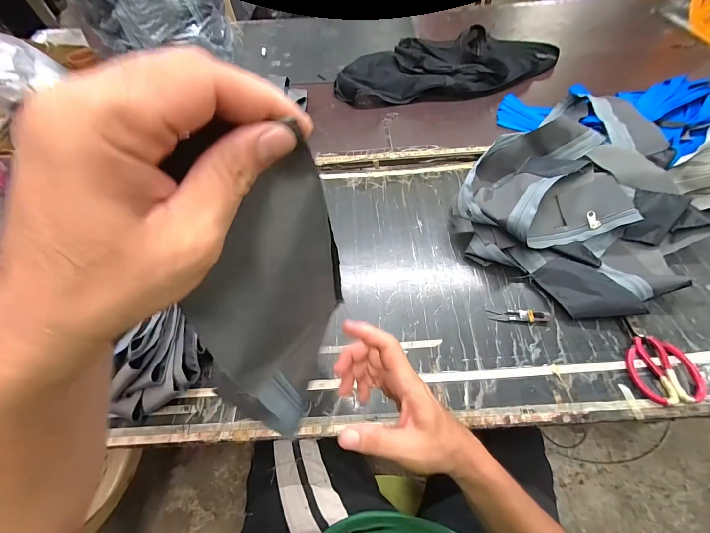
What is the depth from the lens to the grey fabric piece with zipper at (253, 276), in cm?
22.9
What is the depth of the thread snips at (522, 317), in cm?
55.4
